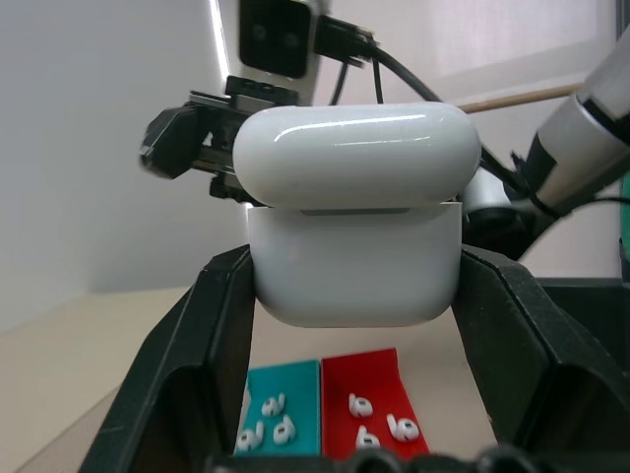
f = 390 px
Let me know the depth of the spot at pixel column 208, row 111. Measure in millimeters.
The camera is 191 mm from the spot at pixel column 208, row 111.
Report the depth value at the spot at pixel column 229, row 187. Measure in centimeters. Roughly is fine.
Approximately 21 cm.
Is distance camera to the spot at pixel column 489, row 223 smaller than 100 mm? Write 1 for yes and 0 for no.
0
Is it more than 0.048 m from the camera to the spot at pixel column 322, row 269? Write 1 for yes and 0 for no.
1
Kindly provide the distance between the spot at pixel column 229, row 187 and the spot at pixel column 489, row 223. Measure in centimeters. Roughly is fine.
About 20 cm.
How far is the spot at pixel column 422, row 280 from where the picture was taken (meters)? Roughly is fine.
Roughly 0.09 m from the viewpoint.
